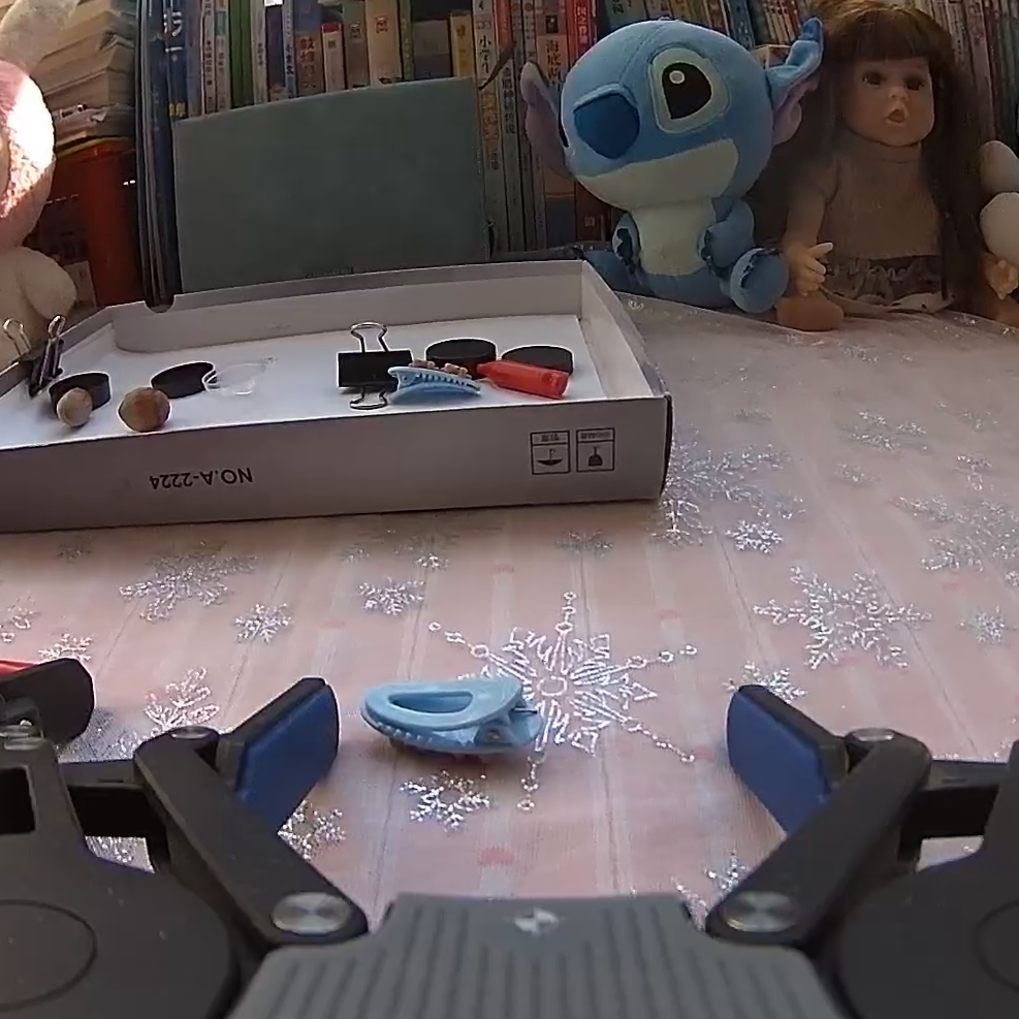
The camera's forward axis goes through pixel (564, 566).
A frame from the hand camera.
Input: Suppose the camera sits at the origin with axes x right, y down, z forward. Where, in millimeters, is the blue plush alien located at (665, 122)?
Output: [70, -217, 391]
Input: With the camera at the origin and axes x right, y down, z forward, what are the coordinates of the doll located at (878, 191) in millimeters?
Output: [220, -206, 437]
